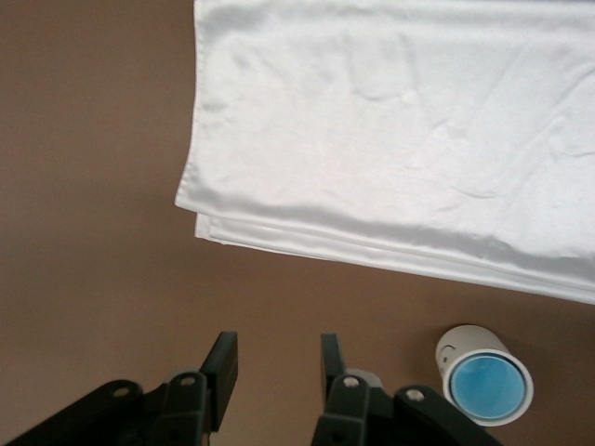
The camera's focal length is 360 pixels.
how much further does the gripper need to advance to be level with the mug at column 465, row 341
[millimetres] Roughly 270 mm
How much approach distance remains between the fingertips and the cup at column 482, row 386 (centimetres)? Roughly 24.7 cm
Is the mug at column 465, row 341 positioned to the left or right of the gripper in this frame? Right
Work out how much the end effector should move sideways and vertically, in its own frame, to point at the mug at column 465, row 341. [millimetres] 213 mm right, 103 mm down
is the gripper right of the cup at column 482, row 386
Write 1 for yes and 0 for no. 0
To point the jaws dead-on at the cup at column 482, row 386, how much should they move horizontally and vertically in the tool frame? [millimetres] 226 mm right, 150 mm down
